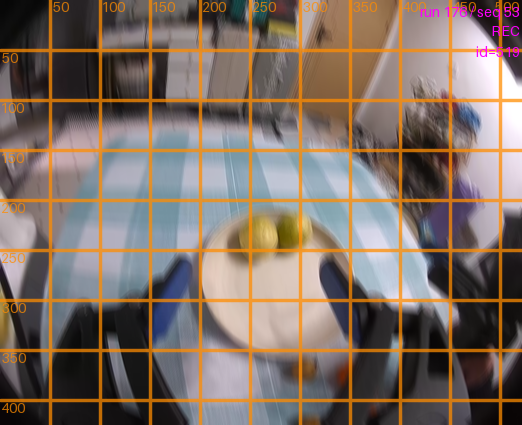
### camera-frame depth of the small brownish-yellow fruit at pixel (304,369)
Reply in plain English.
Approximately 0.152 meters.

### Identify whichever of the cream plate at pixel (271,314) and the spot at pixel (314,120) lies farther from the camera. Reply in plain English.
My answer is the spot at pixel (314,120).

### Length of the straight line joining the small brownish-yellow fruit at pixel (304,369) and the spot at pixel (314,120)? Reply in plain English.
2.259 meters or so.

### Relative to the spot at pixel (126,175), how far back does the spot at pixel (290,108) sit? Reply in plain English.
About 1.804 meters further away.

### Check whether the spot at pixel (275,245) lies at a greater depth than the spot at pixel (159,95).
no

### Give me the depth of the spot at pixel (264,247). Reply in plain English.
The depth is 0.235 meters.

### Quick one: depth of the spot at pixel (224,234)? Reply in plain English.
Depth: 0.252 meters.

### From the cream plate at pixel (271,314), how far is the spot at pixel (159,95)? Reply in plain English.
~1.779 meters

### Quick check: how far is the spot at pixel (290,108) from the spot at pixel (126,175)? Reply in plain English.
I get 2.177 meters.

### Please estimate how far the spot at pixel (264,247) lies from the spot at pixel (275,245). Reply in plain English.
About 0.015 meters, straight-line.

